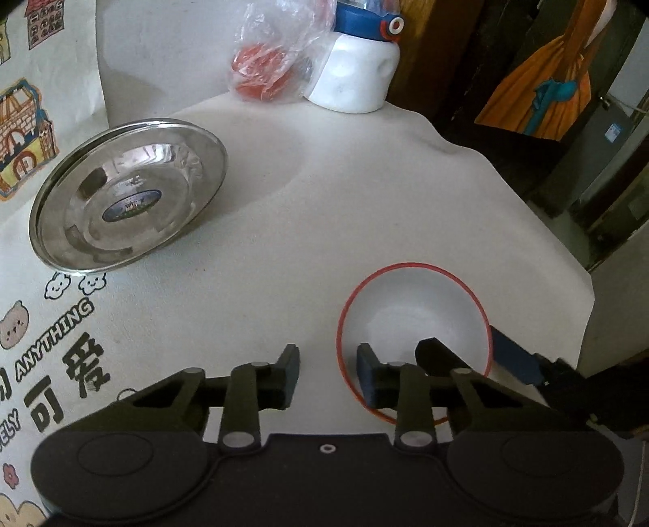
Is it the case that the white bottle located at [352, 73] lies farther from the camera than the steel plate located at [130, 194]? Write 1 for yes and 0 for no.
1
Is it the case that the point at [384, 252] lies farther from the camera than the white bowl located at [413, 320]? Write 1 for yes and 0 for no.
1
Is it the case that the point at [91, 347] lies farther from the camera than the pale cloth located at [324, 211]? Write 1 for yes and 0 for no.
0
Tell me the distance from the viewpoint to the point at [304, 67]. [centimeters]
about 26.4 centimeters
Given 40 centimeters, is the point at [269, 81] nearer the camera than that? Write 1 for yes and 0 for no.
1
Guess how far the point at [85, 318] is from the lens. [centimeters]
about 15.2 centimeters
